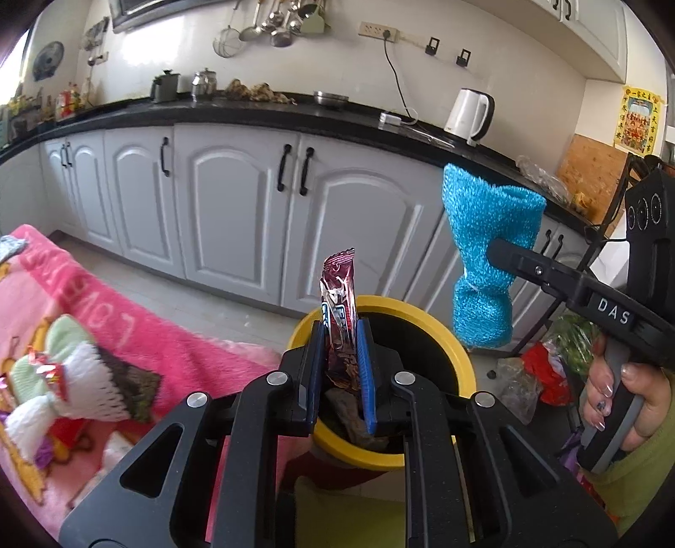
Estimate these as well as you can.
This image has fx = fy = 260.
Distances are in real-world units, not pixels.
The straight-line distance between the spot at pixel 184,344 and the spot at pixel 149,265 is 94.2 cm.
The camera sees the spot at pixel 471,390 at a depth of 30.0 cm.
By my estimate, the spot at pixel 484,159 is 65.1 cm from the camera.
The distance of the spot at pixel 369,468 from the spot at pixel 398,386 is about 22.9 cm.
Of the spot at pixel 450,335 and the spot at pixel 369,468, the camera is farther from the spot at pixel 450,335.
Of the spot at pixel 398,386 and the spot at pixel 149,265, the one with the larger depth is the spot at pixel 149,265.
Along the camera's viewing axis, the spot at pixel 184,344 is 22.3 cm out.
